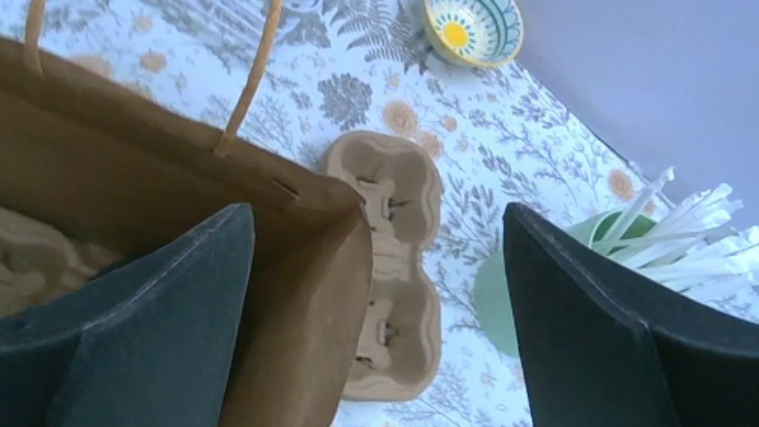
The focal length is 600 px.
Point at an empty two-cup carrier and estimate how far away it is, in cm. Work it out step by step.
Pixel: (389, 256)
Edge pixels: (377, 133), (402, 400)
Size in the image = sqrt((402 - 377)^2 + (400 - 133)^2) = 268 px
Actual size: about 21.3 cm
Distance = focal length * actual size / size in the image = 600 * 21.3 / 268 = 47.7 cm
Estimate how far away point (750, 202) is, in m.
0.682
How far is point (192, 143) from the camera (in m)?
0.239
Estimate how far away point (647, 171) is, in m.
0.737
